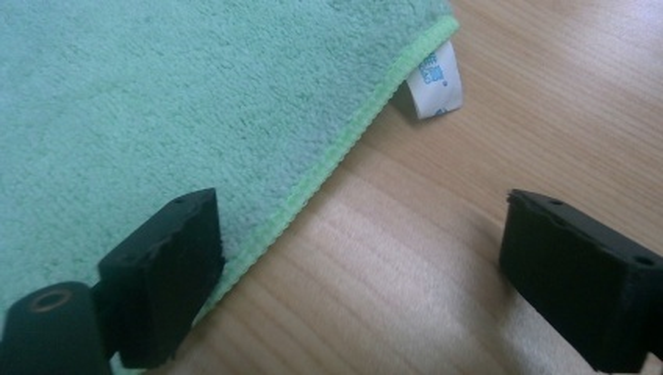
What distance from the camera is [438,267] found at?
0.325 feet

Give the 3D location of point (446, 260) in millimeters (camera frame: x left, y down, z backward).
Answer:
(-34, 22, -100)

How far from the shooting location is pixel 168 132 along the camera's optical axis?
10.5 centimetres

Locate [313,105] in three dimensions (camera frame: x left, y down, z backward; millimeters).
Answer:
(5, -25, -105)

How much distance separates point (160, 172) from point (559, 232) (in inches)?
4.05

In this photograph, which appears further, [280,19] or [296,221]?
[280,19]

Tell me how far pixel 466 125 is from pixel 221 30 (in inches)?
3.70

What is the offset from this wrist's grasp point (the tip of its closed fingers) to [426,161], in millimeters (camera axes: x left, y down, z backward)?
(-23, -15, -1)

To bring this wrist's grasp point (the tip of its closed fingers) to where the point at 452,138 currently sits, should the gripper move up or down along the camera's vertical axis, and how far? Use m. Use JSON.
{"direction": "up", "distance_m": 0.023}

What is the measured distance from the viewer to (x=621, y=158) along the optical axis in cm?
11.3

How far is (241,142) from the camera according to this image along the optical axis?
0.102 metres

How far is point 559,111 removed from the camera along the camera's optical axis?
0.121 metres

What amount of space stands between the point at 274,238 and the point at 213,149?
32 mm

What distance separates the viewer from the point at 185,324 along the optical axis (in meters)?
0.070

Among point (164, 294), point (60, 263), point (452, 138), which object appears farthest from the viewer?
point (452, 138)

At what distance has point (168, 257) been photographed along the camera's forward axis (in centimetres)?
6.3

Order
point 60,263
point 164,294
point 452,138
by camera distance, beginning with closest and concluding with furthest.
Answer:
1. point 164,294
2. point 60,263
3. point 452,138

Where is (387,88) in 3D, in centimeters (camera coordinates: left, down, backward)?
(-1.6, -2.9, -9.9)

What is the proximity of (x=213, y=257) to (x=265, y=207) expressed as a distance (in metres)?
0.020

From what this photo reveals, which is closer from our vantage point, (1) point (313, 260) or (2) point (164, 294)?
(2) point (164, 294)

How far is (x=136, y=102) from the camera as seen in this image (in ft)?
0.361

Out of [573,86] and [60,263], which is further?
[573,86]

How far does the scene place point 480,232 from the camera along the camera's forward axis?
103 millimetres

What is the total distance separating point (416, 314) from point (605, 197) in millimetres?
73

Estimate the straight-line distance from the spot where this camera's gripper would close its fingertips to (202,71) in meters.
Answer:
0.070

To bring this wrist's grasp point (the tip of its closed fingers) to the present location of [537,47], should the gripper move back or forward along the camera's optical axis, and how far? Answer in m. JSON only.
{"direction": "forward", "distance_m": 0.021}
